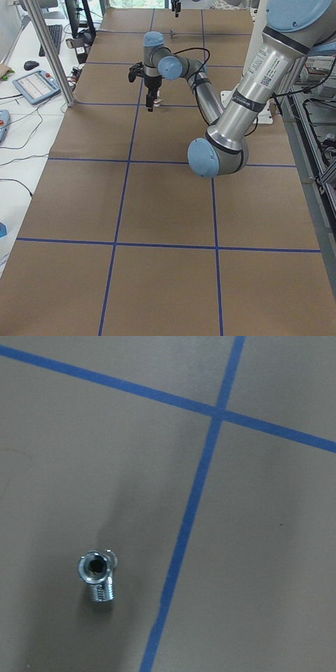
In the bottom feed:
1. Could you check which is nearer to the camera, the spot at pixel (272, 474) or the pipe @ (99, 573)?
The pipe @ (99, 573).
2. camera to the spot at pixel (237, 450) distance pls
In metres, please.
0.307 metres.
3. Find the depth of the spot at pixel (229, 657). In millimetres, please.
292 millimetres.
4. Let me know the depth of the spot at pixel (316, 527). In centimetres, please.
30.4 centimetres.
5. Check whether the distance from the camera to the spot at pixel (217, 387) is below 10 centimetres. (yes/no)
No.
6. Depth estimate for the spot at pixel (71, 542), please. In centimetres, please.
29.4 centimetres.
